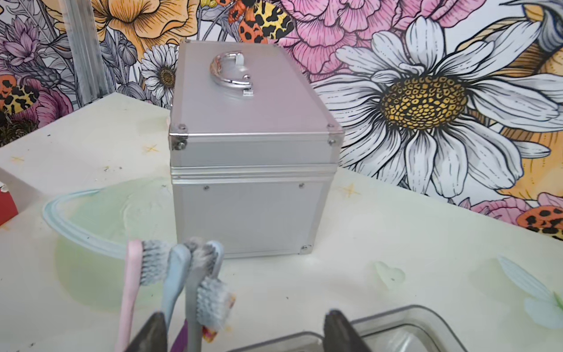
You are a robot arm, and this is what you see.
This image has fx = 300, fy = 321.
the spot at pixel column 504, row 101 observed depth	41.6 centimetres
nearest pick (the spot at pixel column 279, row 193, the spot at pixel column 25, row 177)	the spot at pixel column 279, row 193
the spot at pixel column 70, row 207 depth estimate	36.0 centimetres
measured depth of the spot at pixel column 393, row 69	43.4 centimetres
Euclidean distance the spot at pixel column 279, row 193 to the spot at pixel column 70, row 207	27.6 centimetres
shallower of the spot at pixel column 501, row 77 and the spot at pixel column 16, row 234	the spot at pixel column 16, row 234
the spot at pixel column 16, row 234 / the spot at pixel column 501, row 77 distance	61.2 centimetres
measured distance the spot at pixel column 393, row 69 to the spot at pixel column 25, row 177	53.8 centimetres
